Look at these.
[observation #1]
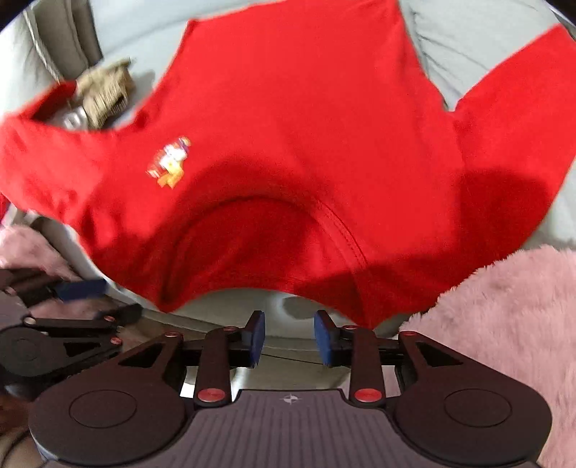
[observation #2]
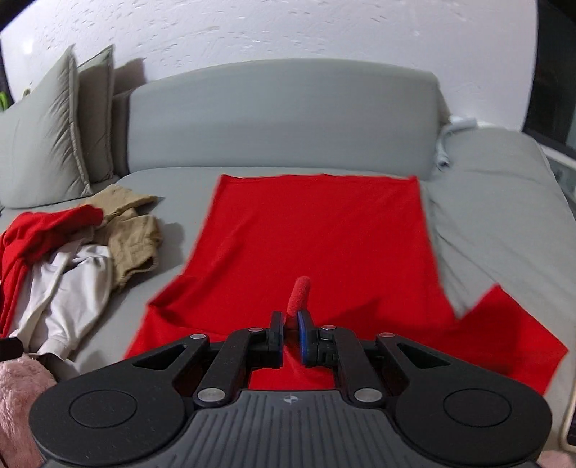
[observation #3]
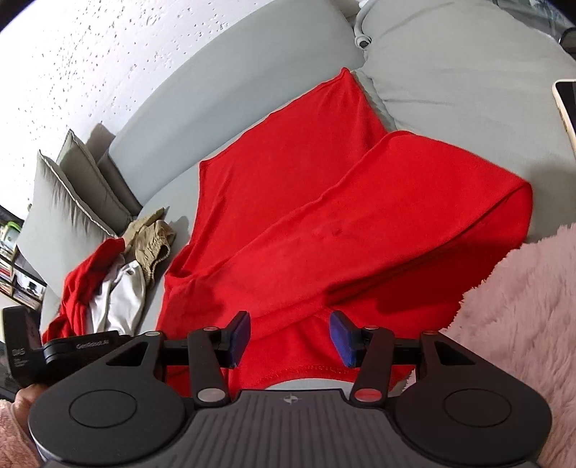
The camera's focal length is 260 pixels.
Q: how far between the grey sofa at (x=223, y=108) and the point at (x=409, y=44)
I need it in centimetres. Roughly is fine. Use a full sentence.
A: The distance separating the grey sofa at (x=223, y=108) and the point at (x=409, y=44) is roughly 49 cm.
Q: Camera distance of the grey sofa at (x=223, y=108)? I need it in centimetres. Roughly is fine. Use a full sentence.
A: Measured from the camera, the grey sofa at (x=223, y=108) is 62 cm away.
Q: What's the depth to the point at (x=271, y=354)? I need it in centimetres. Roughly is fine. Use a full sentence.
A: The estimated depth of the point at (x=271, y=354) from the camera is 22 cm.
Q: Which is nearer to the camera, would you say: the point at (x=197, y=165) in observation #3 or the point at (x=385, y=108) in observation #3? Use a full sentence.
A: In the depth comparison of the point at (x=197, y=165) in observation #3 and the point at (x=385, y=108) in observation #3, the closer one is the point at (x=385, y=108) in observation #3.
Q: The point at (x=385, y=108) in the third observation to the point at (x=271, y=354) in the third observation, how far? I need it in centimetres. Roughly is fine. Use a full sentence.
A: The 3D distance between the point at (x=385, y=108) in the third observation and the point at (x=271, y=354) in the third observation comes to 39 cm.
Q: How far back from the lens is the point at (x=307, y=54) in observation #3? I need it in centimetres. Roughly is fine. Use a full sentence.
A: Looking through the camera, the point at (x=307, y=54) in observation #3 is about 50 cm away.
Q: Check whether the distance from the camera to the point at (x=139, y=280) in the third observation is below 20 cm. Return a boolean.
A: false
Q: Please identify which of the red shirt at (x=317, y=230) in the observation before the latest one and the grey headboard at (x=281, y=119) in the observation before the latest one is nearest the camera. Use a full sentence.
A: Of the red shirt at (x=317, y=230) in the observation before the latest one and the grey headboard at (x=281, y=119) in the observation before the latest one, the lower depth value goes to the red shirt.
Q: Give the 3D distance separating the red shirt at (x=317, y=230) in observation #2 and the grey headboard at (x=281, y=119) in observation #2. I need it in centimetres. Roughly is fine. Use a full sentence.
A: The real-world distance between the red shirt at (x=317, y=230) in observation #2 and the grey headboard at (x=281, y=119) in observation #2 is approximately 34 cm.
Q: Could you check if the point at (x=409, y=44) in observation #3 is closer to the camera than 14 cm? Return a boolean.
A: false
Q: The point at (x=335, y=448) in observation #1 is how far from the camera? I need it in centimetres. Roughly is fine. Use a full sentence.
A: The image puts the point at (x=335, y=448) in observation #1 at a depth of 4 cm.
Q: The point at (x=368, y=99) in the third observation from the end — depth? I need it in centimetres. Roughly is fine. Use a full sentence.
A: The point at (x=368, y=99) in the third observation from the end is at a depth of 23 cm.
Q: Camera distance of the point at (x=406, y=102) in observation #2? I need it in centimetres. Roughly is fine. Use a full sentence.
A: The distance from the camera to the point at (x=406, y=102) in observation #2 is 50 cm.
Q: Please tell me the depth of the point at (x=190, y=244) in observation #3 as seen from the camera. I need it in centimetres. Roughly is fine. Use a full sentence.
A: From where the picture was taken, the point at (x=190, y=244) in observation #3 is about 41 cm away.
